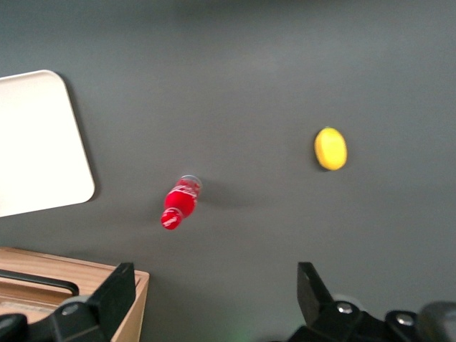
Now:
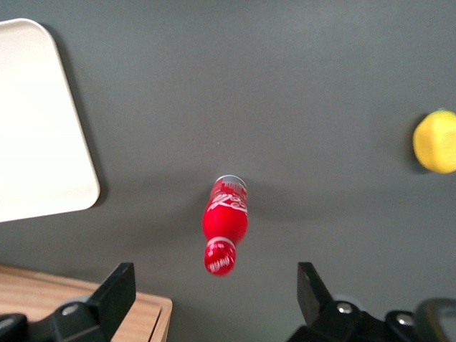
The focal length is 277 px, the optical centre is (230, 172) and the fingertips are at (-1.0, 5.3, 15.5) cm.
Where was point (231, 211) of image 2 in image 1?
[183, 194]
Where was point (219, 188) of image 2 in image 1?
[178, 183]
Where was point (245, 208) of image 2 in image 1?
[194, 194]
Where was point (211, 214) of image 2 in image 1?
[169, 196]
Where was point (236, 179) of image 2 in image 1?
[193, 177]
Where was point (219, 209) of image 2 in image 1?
[174, 193]
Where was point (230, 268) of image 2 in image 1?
[177, 224]
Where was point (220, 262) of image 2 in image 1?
[171, 221]
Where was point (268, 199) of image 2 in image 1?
[217, 192]
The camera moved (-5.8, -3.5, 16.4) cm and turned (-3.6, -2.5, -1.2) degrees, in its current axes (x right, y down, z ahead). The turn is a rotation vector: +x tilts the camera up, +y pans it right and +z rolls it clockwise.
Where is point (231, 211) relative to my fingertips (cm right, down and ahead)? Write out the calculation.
Same point in image 1: (183, 194)
Lens distortion: small
With the camera's turn undone = (183, 194) rotated by (3.6, 2.5, 1.2) degrees = (195, 176)
Disparity in x = 195 - 231 = -36 px
Pixels from centre = 195 - 230 = -35 px
Depth = (focal length × move right - pixels from centre × move ahead) / disparity = (277 × (-5.8) - (-35) × 16.4) / (-36) = (-1606.6 - (-574)) / (-36) = -1032.6 / (-36) = 28.7 cm
Right of the camera = (x - centre x) × depth / focal length = (231 - 230) × 28.7 / 277 = 0.1 cm
Down from the camera = (y - centre y) × depth / focal length = (211 - 172) × 28.7 / 277 = 4.0 cm
From the fingertips = (right, down, depth) - fingertips = (0.1, 4.0, 28.7) - (-1.0, 5.3, 15.5) = (1.1, -1.3, 13.2) cm
Between the fingers? no
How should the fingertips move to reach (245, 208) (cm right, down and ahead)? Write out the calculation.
Same point in image 1: (194, 194)
Lens distortion: small
With the camera's turn undone = (194, 194) rotated by (3.6, 2.5, 1.2) degrees = (206, 176)
Disparity in x = 206 - 245 = -39 px
Pixels from centre = 206 - 230 = -24 px
Depth = (focal length × move right - pixels from centre × move ahead) / disparity = (277 × (-5.8) - (-24) × 16.4) / (-39) = (-1606.6 - (-393.6)) / (-39) = -1213 / (-39) = 31.1 cm
Right of the camera = (x - centre x) × depth / focal length = (245 - 230) × 31.1 / 277 = 1.7 cm
Down from the camera = (y - centre y) × depth / focal length = (208 - 172) × 31.1 / 277 = 4.0 cm
From the fingertips = (right, down, depth) - fingertips = (1.7, 4.0, 31.1) - (-1.0, 5.3, 15.5) = (2.7, -1.3, 15.6) cm
Between the fingers? no
